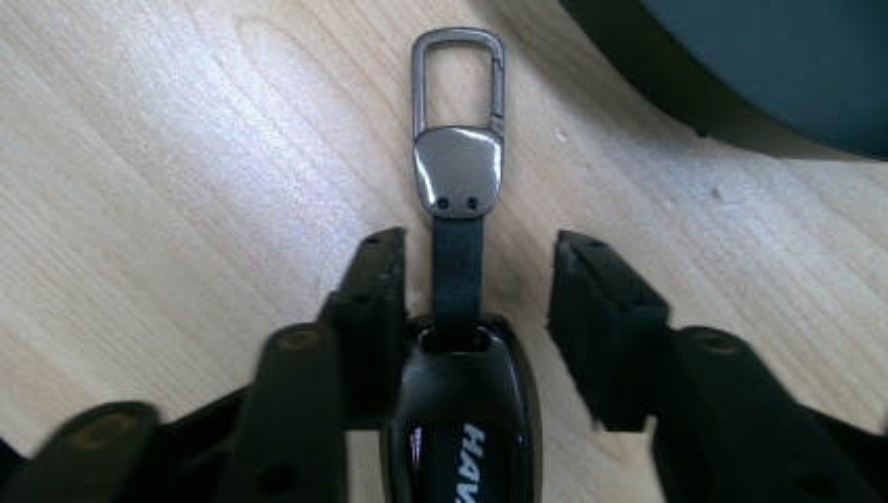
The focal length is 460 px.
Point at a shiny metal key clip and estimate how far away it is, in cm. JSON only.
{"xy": [457, 151], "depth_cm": 10.4}
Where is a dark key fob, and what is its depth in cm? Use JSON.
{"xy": [461, 434], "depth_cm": 11.4}
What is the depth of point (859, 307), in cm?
11.8
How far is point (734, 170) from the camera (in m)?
0.111
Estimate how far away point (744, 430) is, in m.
0.052
